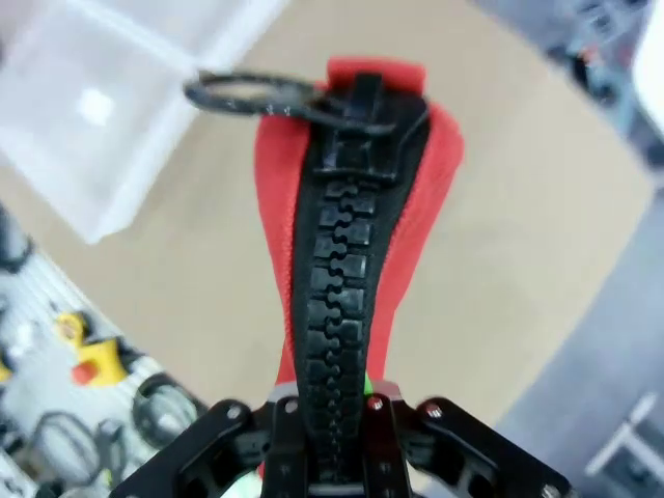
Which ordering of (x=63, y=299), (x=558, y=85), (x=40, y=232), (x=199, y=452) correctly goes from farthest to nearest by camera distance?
1. (x=63, y=299)
2. (x=40, y=232)
3. (x=558, y=85)
4. (x=199, y=452)

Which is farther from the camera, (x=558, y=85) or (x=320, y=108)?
(x=558, y=85)

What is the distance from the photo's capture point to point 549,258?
0.39 metres

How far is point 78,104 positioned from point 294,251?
0.49 meters

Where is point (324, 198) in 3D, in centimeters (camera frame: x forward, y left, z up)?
(9.4, 0.2, 1.5)

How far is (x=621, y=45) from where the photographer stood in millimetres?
1059

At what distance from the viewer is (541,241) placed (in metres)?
0.39

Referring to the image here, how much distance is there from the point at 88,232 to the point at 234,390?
0.25 meters

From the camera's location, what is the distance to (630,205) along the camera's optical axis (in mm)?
378

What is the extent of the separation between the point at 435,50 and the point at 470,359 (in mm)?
358

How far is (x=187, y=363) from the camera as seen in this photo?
0.43m

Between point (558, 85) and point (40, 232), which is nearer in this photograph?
point (558, 85)

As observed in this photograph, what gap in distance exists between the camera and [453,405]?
0.11 meters

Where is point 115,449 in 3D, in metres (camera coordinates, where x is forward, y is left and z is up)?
(0.577, 0.418, -0.373)

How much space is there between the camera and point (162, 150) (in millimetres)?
368

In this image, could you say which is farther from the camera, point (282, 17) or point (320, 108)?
point (282, 17)

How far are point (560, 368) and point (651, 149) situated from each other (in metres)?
0.99

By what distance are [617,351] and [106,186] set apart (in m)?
1.91

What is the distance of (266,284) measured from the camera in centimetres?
41.4

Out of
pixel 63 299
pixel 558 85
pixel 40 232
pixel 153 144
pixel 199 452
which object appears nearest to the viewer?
pixel 199 452

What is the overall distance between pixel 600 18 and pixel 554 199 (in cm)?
140.6

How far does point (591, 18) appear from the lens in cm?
103.7

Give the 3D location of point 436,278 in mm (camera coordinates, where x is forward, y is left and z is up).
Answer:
(403, -114, -24)
